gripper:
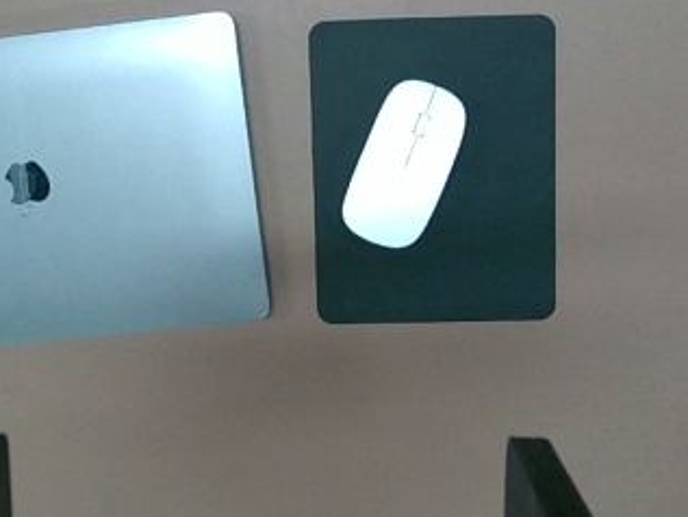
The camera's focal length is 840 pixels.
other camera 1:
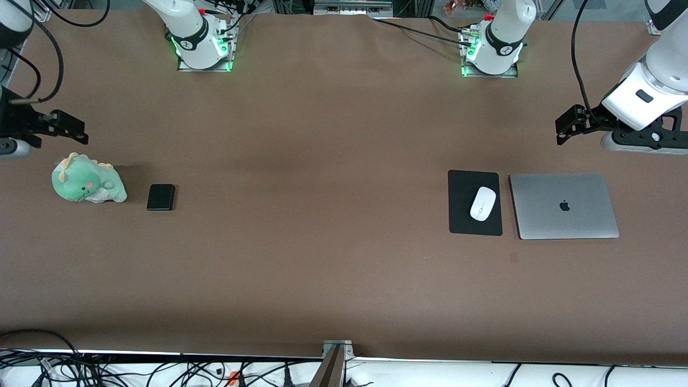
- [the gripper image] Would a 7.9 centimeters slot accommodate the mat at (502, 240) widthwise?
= Nope
